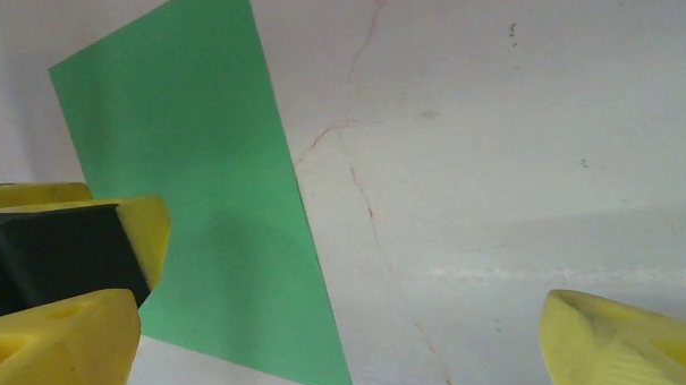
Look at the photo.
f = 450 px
the green paper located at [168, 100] sideways distance from gripper = left: 0.086 metres
approach-axis distance from fingertips to the green paper = 0.142 metres
